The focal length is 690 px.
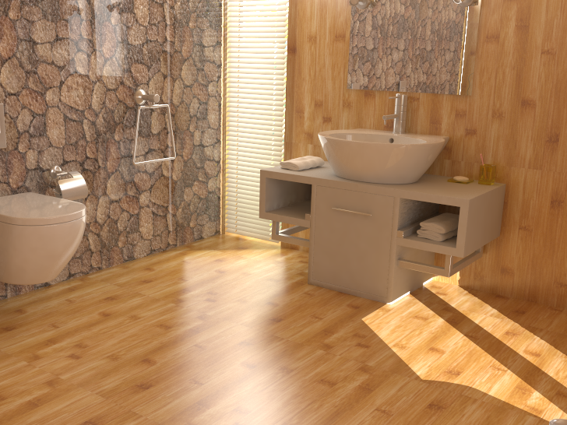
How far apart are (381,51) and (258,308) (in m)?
1.52

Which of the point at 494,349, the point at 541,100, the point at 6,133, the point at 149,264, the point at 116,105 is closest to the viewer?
the point at 494,349

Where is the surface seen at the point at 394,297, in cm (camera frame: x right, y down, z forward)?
(54, 42, 339)

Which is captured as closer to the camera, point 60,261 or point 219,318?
point 60,261

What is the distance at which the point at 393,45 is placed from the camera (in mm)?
3676

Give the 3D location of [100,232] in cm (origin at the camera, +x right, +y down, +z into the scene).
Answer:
(-98, 11, 366)

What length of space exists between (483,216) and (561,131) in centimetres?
53

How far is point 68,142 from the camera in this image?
3402mm

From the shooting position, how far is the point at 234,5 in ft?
13.8

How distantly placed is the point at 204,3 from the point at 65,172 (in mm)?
1400

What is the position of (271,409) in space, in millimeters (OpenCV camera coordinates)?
(-41, 674, 2343)

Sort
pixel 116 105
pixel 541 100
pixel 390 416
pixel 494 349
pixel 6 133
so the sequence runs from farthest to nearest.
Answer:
pixel 116 105
pixel 541 100
pixel 6 133
pixel 494 349
pixel 390 416

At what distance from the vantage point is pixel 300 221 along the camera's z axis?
3.60 metres

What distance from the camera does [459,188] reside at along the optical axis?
10.9ft

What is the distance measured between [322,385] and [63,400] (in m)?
0.93

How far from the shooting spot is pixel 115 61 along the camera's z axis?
3581mm

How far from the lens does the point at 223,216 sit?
4.53 meters

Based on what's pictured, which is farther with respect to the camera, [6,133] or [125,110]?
[125,110]

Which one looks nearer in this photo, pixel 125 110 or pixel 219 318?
pixel 219 318

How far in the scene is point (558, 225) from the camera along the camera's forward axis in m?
3.36

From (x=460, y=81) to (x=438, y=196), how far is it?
0.71m

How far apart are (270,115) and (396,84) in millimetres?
834

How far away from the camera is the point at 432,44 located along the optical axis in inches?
140
